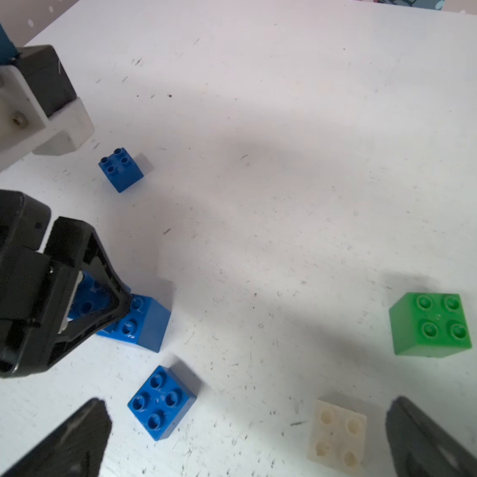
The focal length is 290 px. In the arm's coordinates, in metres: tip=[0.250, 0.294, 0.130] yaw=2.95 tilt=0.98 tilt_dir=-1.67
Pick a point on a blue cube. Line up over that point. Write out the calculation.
Blue cube: at (138, 329)
Going straight down, the gripper lands at: (274, 417)
Error right in the picture ≈ -0.089 m
Error up in the picture ≈ 0.050 m
Picture right, in the arm's axes = (cos(yaw), sin(yaw)) = (cos(2.95), sin(2.95)) = (-0.982, 0.190)
Picture up, in the arm's axes = (-sin(yaw), cos(yaw)) = (-0.190, -0.982)
Move = error right * picture right + error up * picture up = -0.089 * (-0.982, 0.190) + 0.050 * (-0.190, -0.982) = (0.078, -0.066) m
New position = tip + move = (0.250, 0.294) + (0.078, -0.066) = (0.328, 0.228) m
Length of the move = sqrt(0.078^2 + (-0.066)^2) = 0.102 m
Lined up before moving (within 0.02 m)? 0.102 >= 0.02, so no
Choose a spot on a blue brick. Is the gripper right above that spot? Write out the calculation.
Blue brick: at (161, 403)
Going straight down, the gripper lands at: (274, 417)
Error right in the picture ≈ -0.074 m
Error up in the picture ≈ 0.007 m
Picture right, in the arm's axes = (cos(yaw), sin(yaw)) = (cos(2.95), sin(2.95)) = (-0.982, 0.190)
Picture up, in the arm's axes = (-sin(yaw), cos(yaw)) = (-0.190, -0.982)
Move = error right * picture right + error up * picture up = -0.074 * (-0.982, 0.190) + 0.007 * (-0.190, -0.982) = (0.071, -0.021) m
New position = tip + move = (0.250, 0.294) + (0.071, -0.021) = (0.321, 0.273) m
Length of the move = sqrt(0.071^2 + (-0.021)^2) = 0.074 m
Lined up (within 0.02 m)? 0.074 >= 0.02, so no
